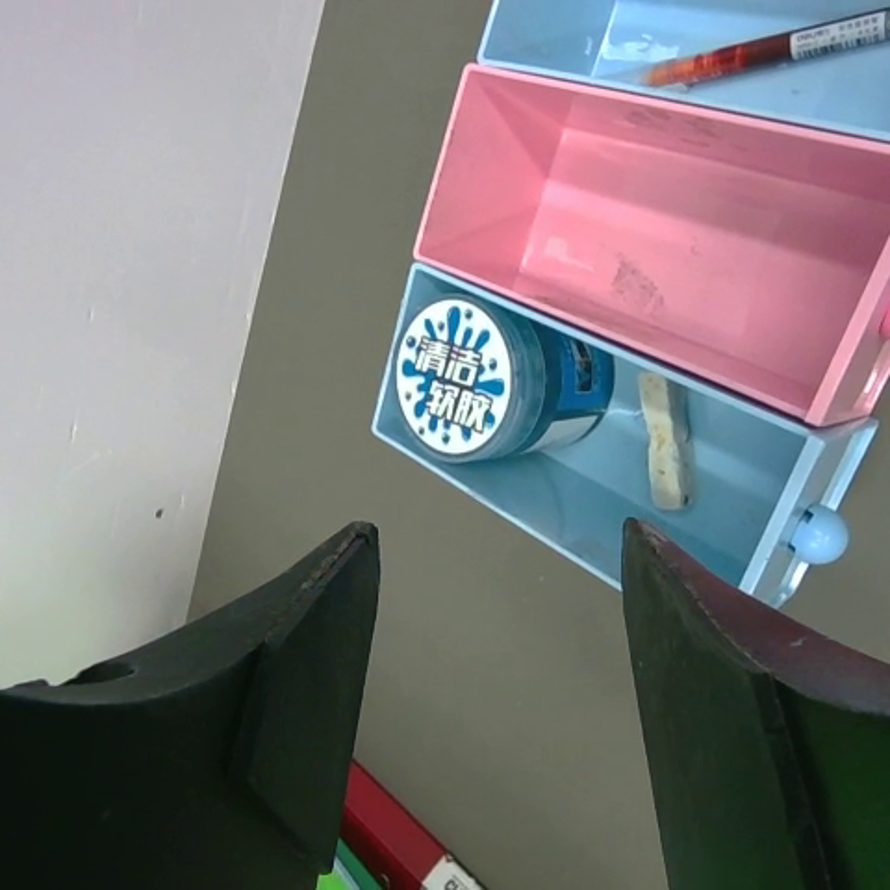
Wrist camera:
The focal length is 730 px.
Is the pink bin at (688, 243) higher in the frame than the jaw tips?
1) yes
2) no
1
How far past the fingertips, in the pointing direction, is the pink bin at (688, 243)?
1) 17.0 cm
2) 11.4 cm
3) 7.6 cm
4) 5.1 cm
1
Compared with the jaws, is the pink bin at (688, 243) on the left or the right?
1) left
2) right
2
